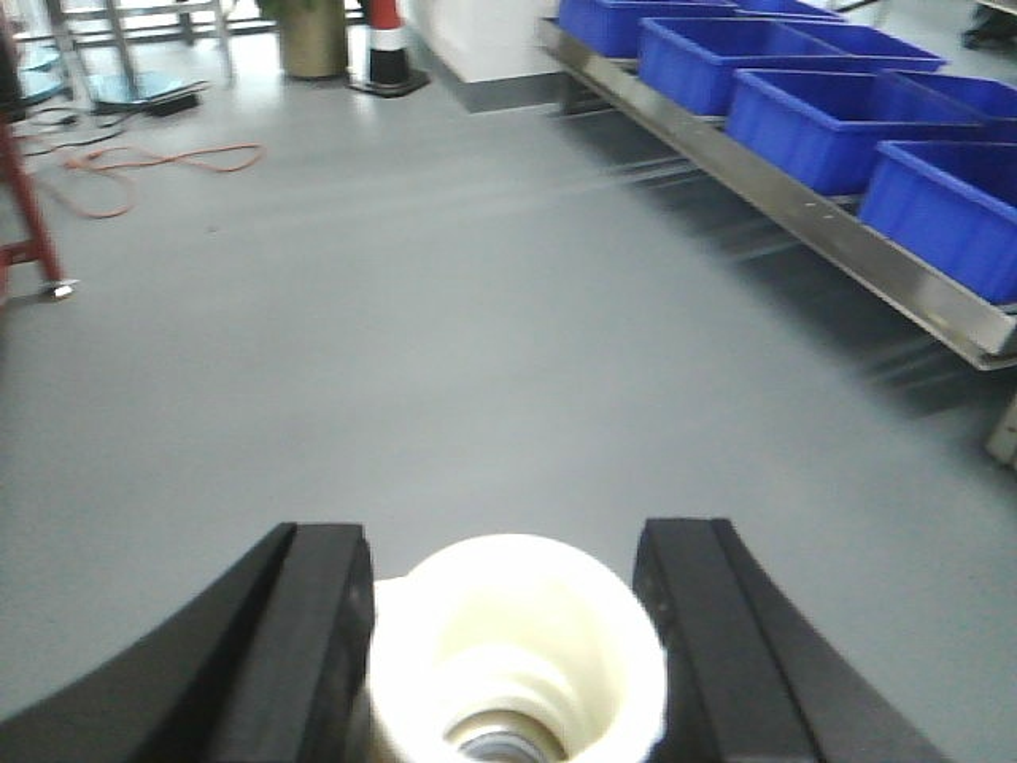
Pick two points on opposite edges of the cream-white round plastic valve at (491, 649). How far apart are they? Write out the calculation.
True size ≈ 4.0 cm
Endpoints: (371, 649), (660, 649)
Size in pixels = 660 − 371 = 289 px
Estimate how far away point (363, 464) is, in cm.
159.2
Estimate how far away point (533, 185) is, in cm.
270.5
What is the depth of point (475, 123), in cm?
317.5
